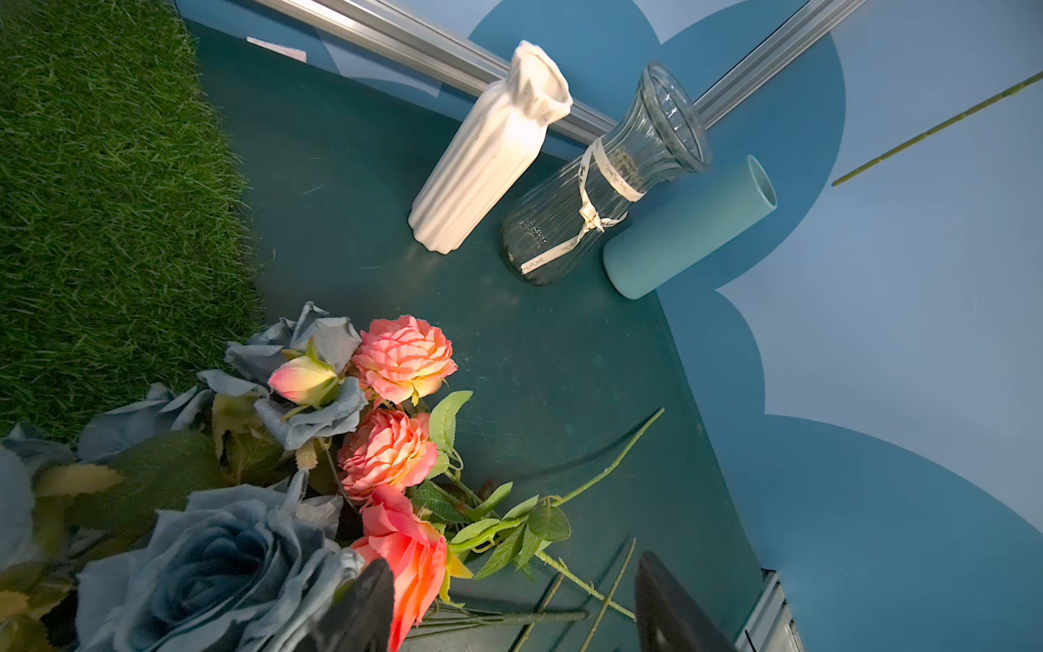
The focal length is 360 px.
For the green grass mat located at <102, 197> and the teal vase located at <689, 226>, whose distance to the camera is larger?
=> The more distant is the teal vase.
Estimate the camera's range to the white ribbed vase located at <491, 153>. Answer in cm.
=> It's about 27.1cm away.
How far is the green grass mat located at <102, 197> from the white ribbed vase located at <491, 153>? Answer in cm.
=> Estimated: 23.9cm.
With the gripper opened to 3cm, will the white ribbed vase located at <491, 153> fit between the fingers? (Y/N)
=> N
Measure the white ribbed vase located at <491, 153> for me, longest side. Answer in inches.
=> That's around 7.0in.
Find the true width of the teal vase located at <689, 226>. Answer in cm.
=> Maybe 8.5cm.
